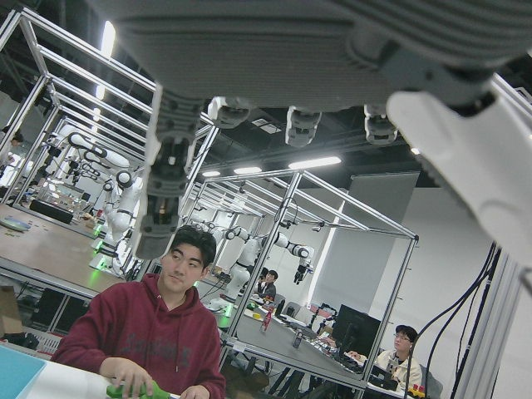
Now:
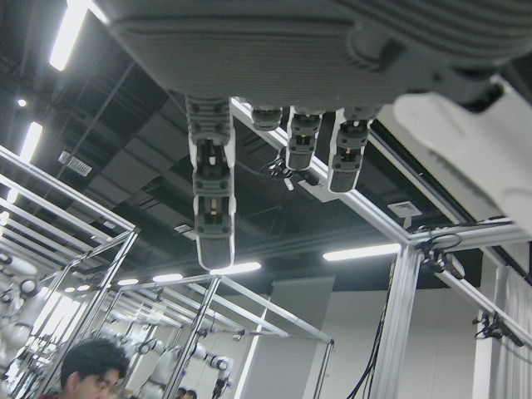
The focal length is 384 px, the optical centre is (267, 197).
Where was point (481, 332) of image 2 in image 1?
out of view
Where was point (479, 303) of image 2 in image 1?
out of view
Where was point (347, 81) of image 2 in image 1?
on the gripper
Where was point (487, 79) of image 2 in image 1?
on the gripper
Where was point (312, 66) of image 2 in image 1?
on the gripper
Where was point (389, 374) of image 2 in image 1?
[509, 286]
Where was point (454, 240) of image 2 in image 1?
out of view
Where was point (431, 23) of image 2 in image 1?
on the gripper
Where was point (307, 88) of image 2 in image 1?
on the gripper
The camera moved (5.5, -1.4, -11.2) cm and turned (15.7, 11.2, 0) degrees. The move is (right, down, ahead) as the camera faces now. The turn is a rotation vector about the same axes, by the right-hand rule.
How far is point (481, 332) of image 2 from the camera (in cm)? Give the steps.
In image 1: out of view, so can't triangulate
Depth: about 123.9 cm
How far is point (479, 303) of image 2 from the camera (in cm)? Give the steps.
In image 1: out of view, so can't triangulate
Depth: about 117.0 cm
